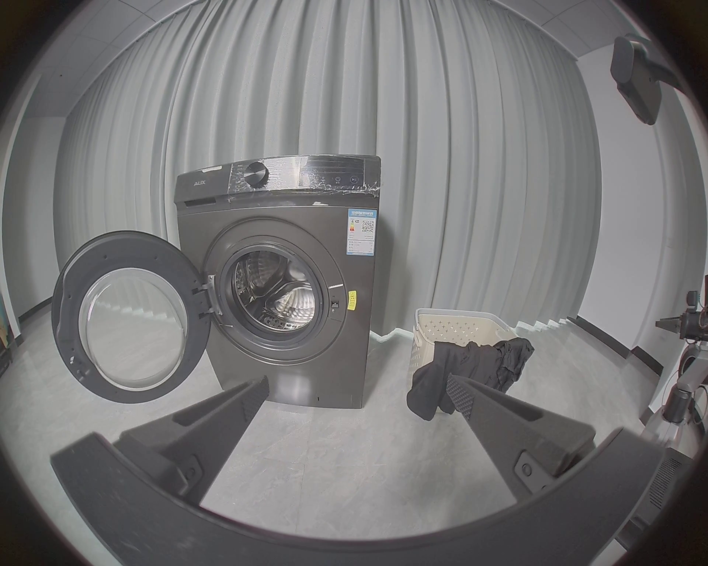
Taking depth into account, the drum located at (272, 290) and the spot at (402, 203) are 0.757 meters apart.
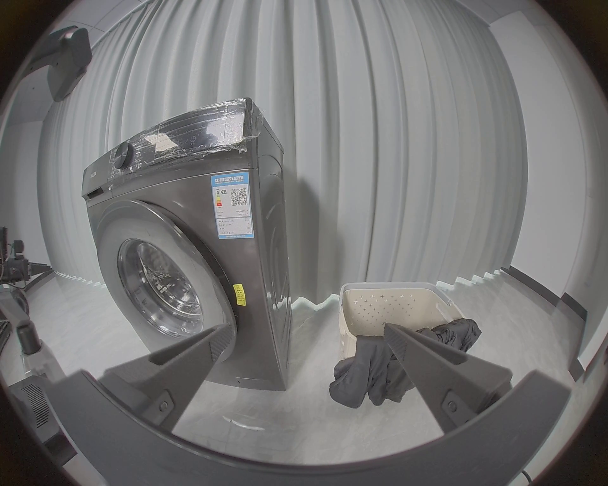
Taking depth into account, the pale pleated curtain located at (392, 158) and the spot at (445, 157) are 0.387 meters apart.
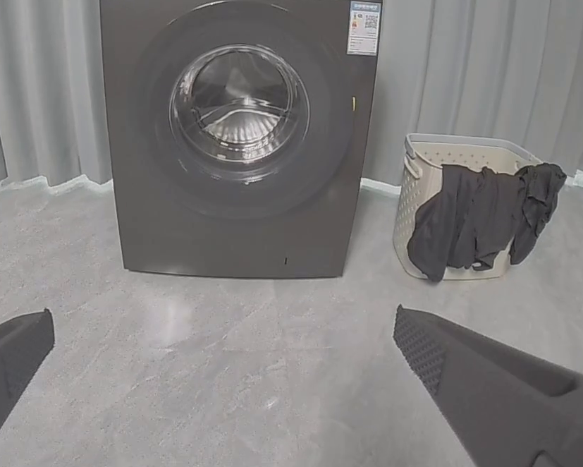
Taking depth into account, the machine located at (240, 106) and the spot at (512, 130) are 1.349 meters apart.
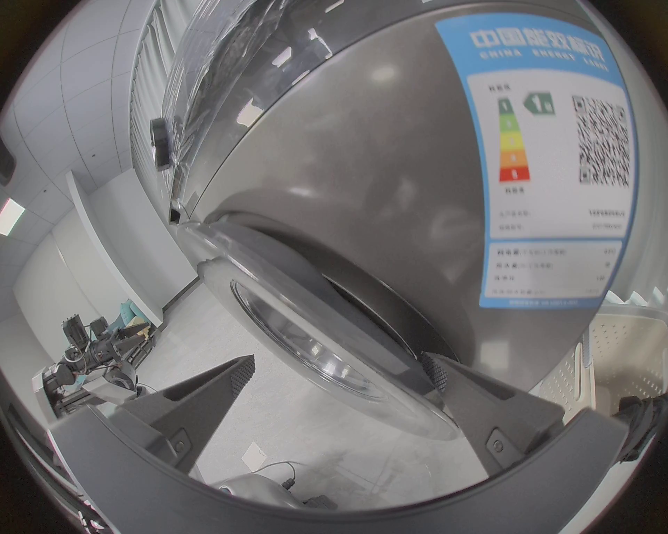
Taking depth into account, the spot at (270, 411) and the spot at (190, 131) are 0.921 meters apart.
